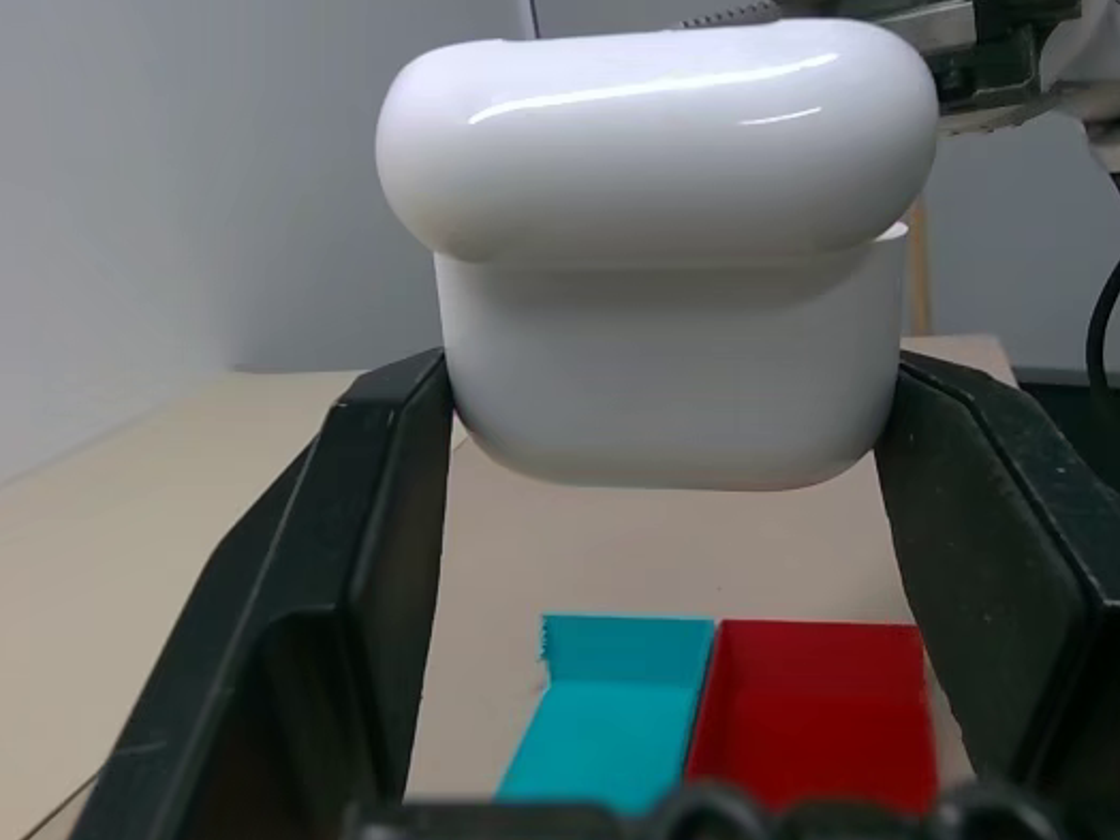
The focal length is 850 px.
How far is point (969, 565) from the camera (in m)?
0.071
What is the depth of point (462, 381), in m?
0.093
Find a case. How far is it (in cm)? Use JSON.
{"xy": [665, 246], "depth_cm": 7.3}
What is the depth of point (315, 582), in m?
0.061
